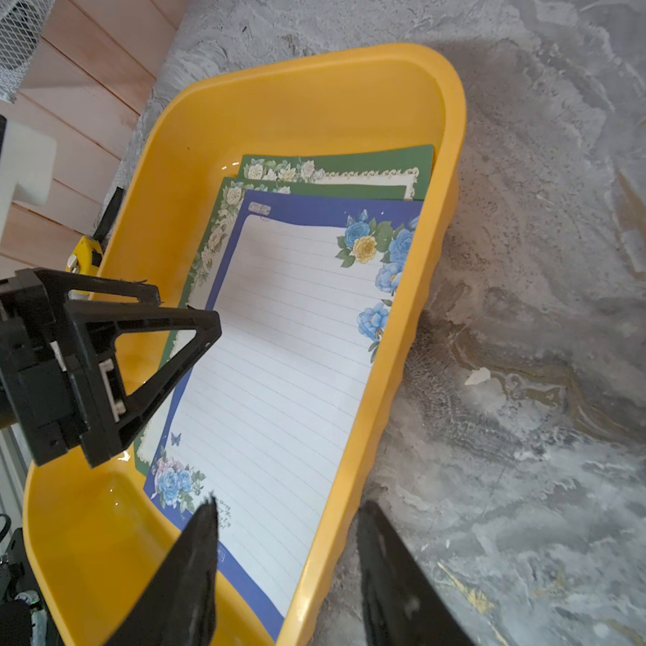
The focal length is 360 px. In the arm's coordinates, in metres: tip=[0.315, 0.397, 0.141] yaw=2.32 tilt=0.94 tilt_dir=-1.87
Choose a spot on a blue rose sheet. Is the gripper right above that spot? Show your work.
Blue rose sheet: pixel (261, 411)
Spot straight below the gripper: (423, 485)
Offset right in the image ≈ -0.105 m
Offset up in the image ≈ 0.039 m
Image right, in the arm's axes = (cos(yaw), sin(yaw)) = (cos(2.32), sin(2.32)) = (-0.681, 0.732)
Image up, in the arm's axes = (-sin(yaw), cos(yaw)) = (-0.732, -0.681)
Move = offset right × image right + offset up × image up = -0.105 × (-0.681, 0.732) + 0.039 × (-0.732, -0.681) = (0.043, -0.103) m
Goal = tip + move = (0.315, 0.397) + (0.043, -0.103) = (0.358, 0.294) m
Distance to move = √(0.043² + (-0.103)²) = 0.112 m
Lined up (within 0.02 m)? 0.112 ≥ 0.02, so no
